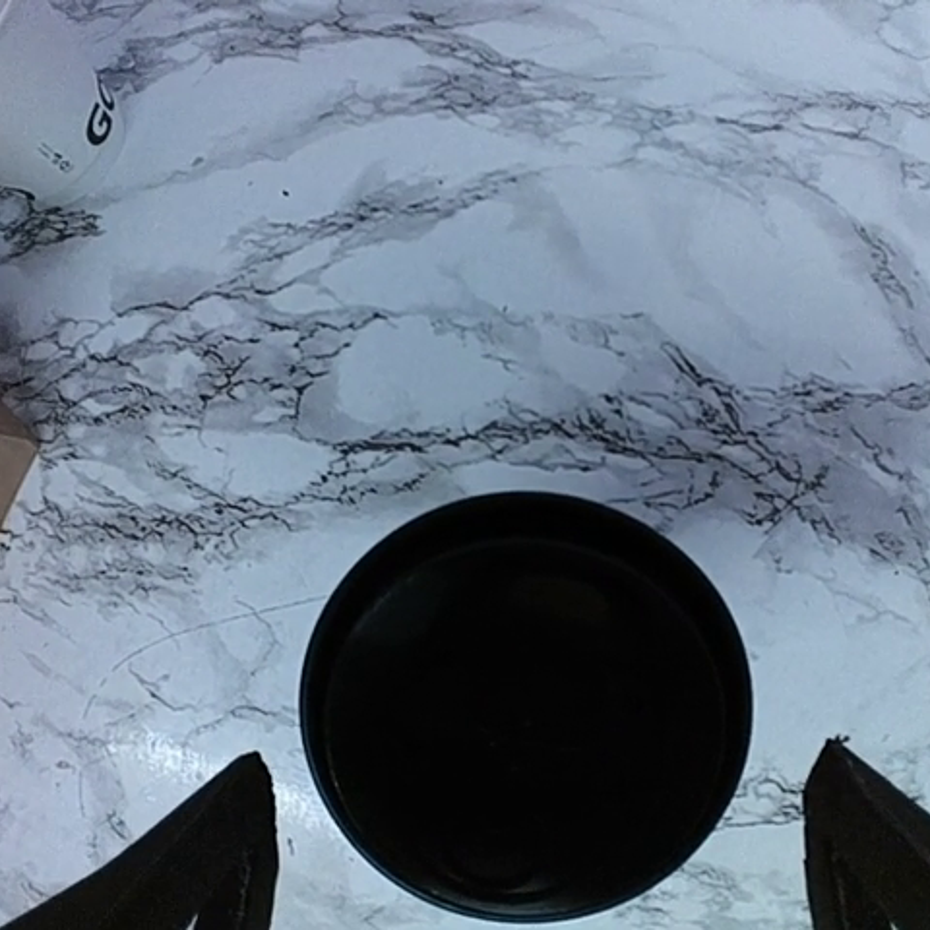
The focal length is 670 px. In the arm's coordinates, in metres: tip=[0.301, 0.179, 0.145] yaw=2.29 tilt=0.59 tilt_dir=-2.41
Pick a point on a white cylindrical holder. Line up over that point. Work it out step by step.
White cylindrical holder: pixel (22, 111)
Where the gripper would land: (539, 661)
Offset right in the picture ≈ -0.201 m
Offset up in the picture ≈ 0.201 m
Picture right, in the arm's axes = (cos(yaw), sin(yaw)) = (cos(2.29), sin(2.29)) = (-0.659, 0.752)
Picture up, in the arm's axes = (-sin(yaw), cos(yaw)) = (-0.752, -0.659)
Move = offset right × picture right + offset up × picture up = -0.201 × (-0.659, 0.752) + 0.201 × (-0.752, -0.659) = (-0.019, -0.284) m
New position = tip + move = (0.301, 0.179) + (-0.019, -0.284) = (0.282, -0.105) m
Length of the move = √((-0.019)² + (-0.284)²) = 0.285 m
Lined up already (within 0.02 m)? 0.285 ≥ 0.02, so no
